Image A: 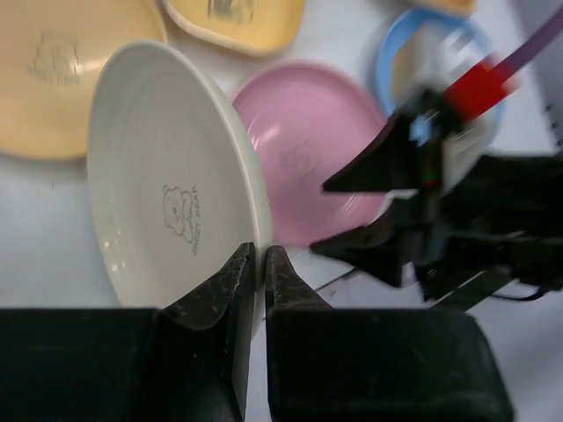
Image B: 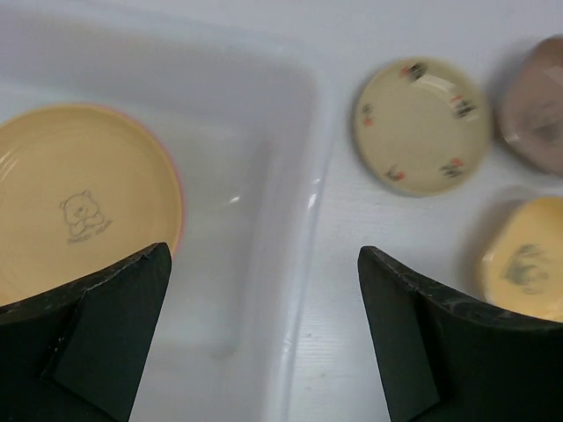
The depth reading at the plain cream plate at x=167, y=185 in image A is 22 centimetres.
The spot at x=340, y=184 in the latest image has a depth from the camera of 39 centimetres.
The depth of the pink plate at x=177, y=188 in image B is 32 centimetres.
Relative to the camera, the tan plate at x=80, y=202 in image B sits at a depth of 32 centimetres.
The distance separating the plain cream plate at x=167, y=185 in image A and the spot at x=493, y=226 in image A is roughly 20 centimetres.
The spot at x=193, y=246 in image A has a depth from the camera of 21 centimetres.
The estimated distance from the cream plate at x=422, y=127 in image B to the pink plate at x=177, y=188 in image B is 29 centimetres.
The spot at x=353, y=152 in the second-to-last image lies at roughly 41 centimetres from the camera.
